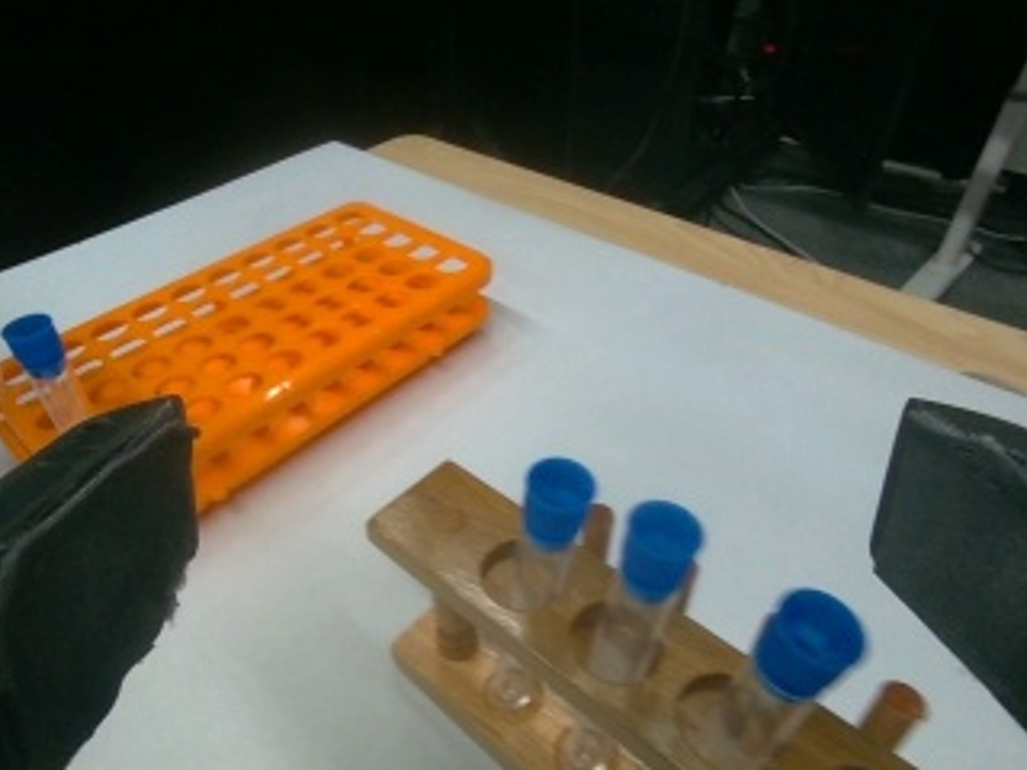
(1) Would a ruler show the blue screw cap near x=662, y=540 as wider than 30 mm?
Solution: no
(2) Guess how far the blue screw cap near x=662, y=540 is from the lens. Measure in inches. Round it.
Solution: 6 in
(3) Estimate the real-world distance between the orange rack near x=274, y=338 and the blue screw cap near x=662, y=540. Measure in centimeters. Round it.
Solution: 24 cm
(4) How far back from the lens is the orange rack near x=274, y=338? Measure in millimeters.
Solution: 342 mm
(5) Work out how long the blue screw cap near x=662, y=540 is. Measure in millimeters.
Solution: 22 mm
